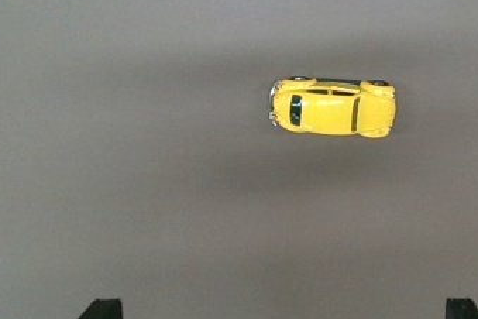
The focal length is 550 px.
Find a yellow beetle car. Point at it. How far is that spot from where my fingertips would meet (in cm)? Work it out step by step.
Where the fingertips would meet: at (285, 310), depth ≈ 16.4 cm
Yellow beetle car: at (305, 105), depth ≈ 45.4 cm
Forward = object depth - fingertip depth = 45.4 - 16.4 = 29.0 cm
Right of the fingertips ≈ -0.2 cm
Down from the fingertips ≈ -6.1 cm
Straight-line distance = sqrt(forward^2 + right^2 + down^2) = sqrt(29.0^2 + (-0.2)^2 + (-6.1)^2) = 29.6 cm
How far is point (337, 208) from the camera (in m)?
0.514
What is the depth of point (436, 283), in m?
0.537
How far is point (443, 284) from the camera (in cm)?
53.7
